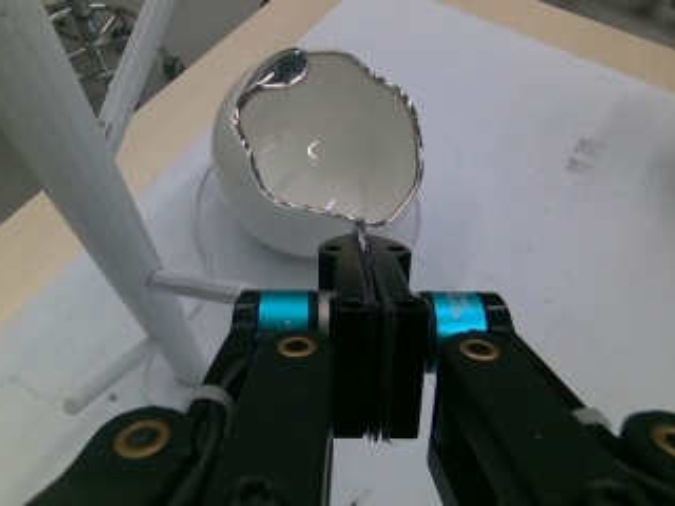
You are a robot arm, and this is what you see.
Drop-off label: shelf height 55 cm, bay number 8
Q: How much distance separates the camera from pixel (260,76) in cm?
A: It's about 25.1 cm away.
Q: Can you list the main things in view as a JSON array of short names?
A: ["black gripper", "white rounded bowl with silver rim", "white rack-like frame", "table with white surface", "metal wheeled base in the background"]
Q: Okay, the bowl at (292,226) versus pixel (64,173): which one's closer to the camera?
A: pixel (64,173)
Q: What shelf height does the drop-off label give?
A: 55 cm
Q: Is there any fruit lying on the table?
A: No, there is no fruit on the table.
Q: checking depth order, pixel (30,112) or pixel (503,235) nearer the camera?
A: Looks like pixel (30,112).
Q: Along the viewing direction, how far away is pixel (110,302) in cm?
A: Estimated at 29.7 cm.
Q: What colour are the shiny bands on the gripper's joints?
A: The shiny bands are bright blue.
